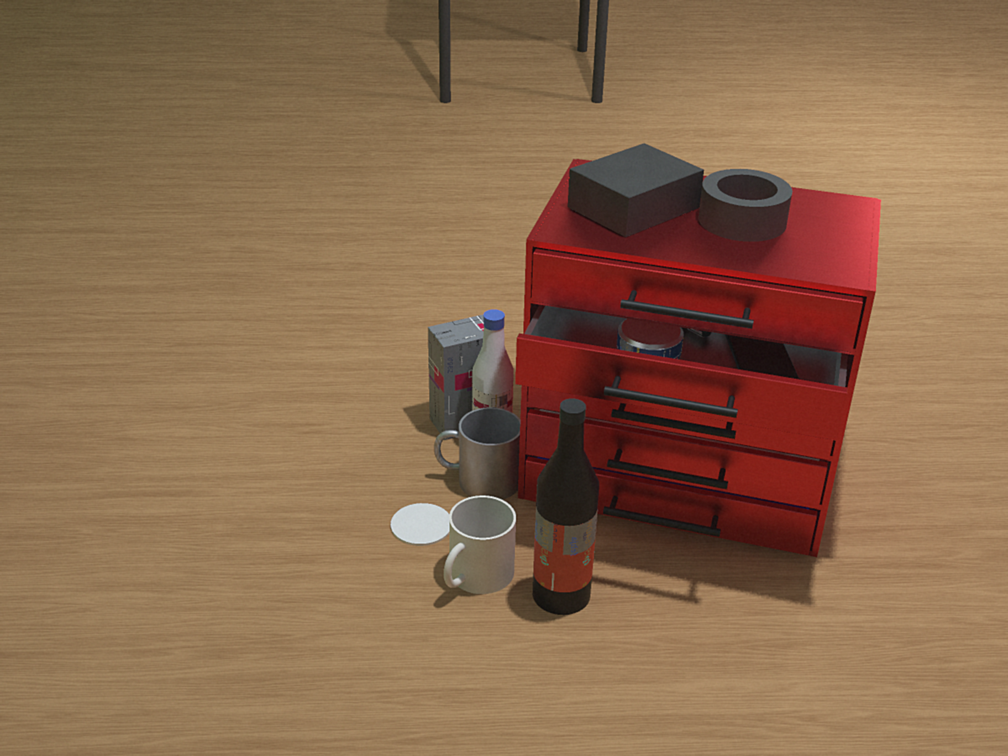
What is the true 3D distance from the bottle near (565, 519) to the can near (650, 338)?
Approx. 0.27 m
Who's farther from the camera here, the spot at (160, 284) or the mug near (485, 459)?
The spot at (160, 284)
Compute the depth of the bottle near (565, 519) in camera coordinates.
Approx. 1.44 m
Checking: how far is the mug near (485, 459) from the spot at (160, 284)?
Approx. 0.86 m
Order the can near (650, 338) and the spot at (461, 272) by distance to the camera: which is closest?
The can near (650, 338)
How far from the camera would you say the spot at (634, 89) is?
Approx. 3.09 m
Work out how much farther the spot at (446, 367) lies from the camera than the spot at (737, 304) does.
Approx. 0.32 m
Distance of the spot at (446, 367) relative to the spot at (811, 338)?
Approx. 0.56 m
